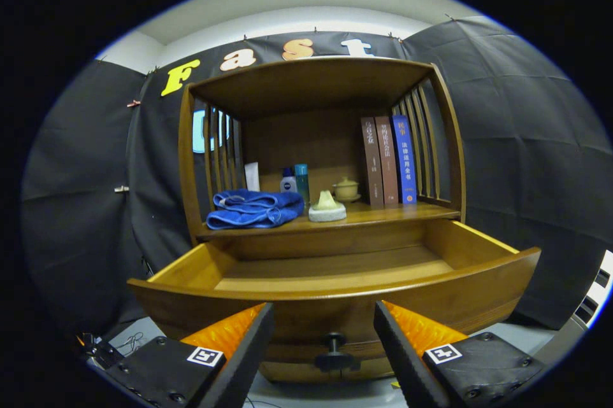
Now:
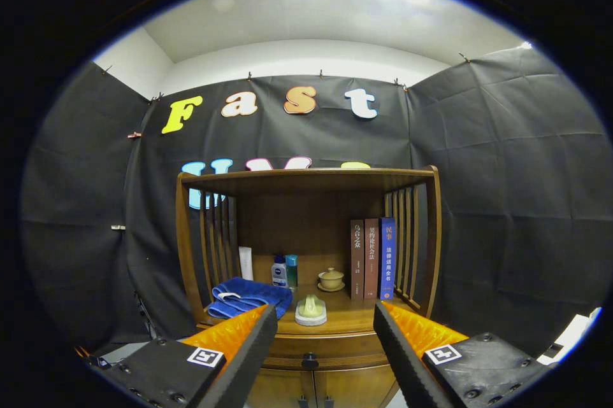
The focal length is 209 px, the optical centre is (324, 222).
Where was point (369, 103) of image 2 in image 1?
[366, 49]
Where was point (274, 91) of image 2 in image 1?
[271, 46]
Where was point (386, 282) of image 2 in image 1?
[407, 181]
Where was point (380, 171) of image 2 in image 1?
[381, 59]
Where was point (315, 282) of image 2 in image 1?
hidden
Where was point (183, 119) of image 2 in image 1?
[182, 80]
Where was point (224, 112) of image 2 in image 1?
[223, 67]
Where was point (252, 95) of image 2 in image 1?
[250, 51]
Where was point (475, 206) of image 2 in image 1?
[484, 132]
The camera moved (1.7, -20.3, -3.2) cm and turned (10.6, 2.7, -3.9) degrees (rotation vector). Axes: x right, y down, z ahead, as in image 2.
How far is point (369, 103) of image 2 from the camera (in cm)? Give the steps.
Same point in image 1: (366, 49)
Lens distortion: too large to triangulate
Depth ≈ 112.5 cm
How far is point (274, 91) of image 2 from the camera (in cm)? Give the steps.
Same point in image 1: (271, 46)
Lens distortion: too large to triangulate
Depth ≈ 106.7 cm
